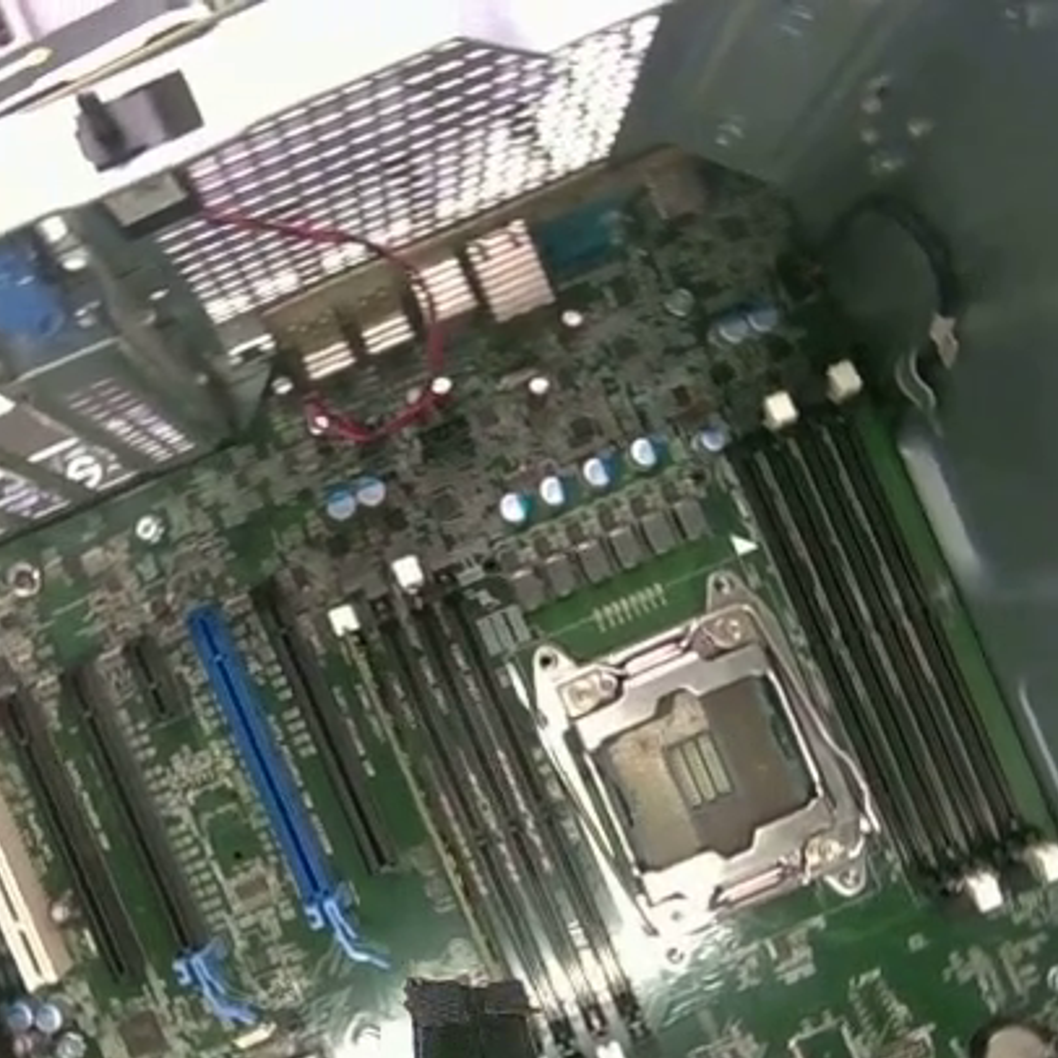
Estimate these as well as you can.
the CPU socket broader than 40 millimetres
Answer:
Yes
